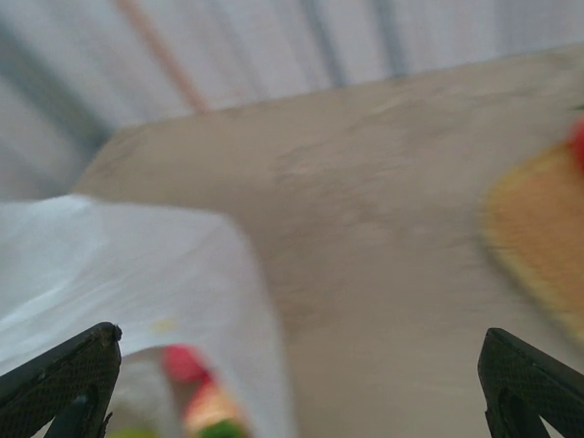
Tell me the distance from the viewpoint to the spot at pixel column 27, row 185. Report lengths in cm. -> 72.6 centimeters
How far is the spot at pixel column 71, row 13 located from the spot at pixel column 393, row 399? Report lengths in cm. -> 69.0 centimeters
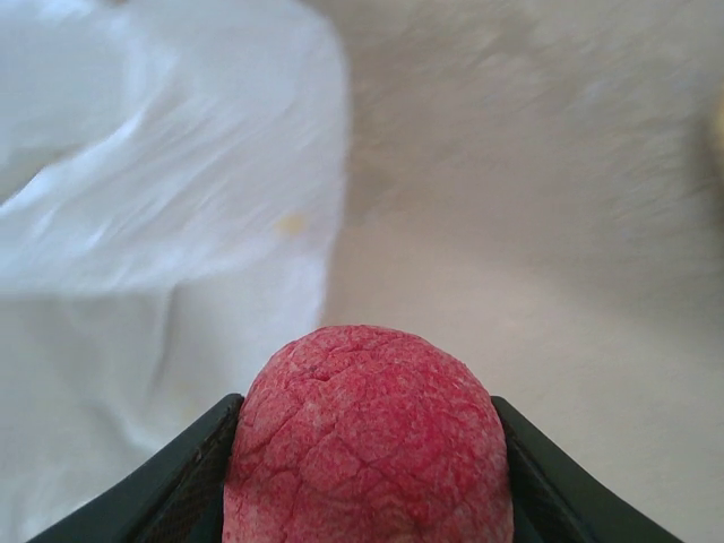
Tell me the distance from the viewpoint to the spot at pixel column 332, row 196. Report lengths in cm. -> 28.5 centimeters
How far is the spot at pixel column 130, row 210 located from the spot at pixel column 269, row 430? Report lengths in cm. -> 31.5 centimeters
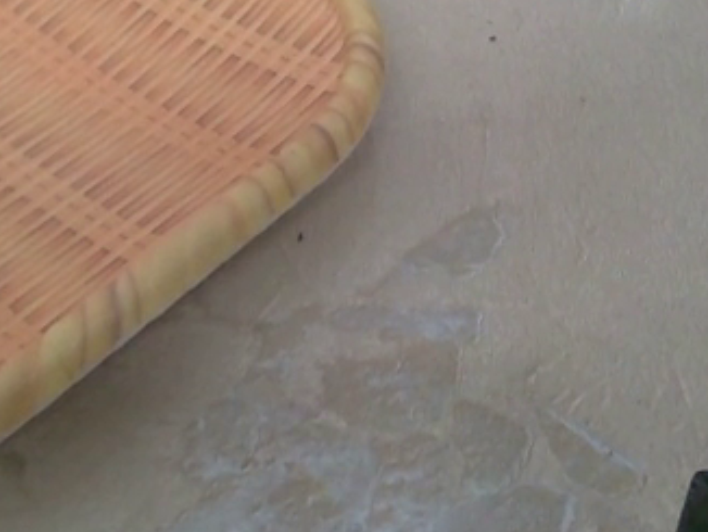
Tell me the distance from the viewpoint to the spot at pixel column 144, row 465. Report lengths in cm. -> 16.8 centimeters
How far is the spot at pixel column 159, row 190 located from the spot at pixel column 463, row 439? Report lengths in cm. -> 8.4 centimeters
